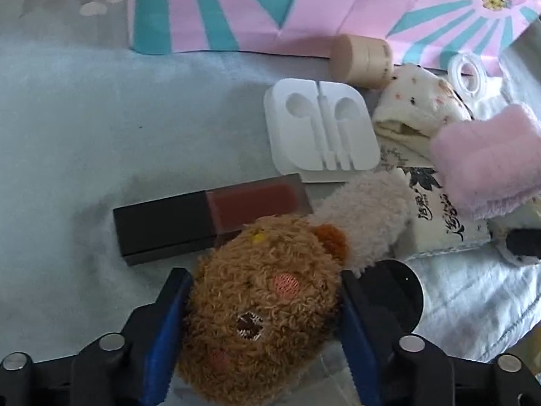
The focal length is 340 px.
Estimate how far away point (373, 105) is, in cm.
19.9
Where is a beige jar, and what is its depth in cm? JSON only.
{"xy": [360, 59], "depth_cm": 18.0}
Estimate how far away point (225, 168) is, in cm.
17.3
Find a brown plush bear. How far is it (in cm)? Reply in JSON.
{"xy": [263, 313], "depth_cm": 10.0}
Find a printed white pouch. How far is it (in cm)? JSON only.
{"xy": [447, 213], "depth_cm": 16.1}
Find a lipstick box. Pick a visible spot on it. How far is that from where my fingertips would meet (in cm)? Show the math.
Where the fingertips would meet: at (258, 307), depth ≈ 13.1 cm
Lipstick box: at (207, 221), depth ≈ 14.2 cm
Forward = object depth − fingertip depth = 14.2 − 13.1 = 1.1 cm
Right of the fingertips ≈ -2.1 cm
Down from the fingertips ≈ -3.3 cm
Distance = √(forward² + right² + down²) = √(1.1² + (-2.1)² + (-3.3)²) = 4.1 cm
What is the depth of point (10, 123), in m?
0.145
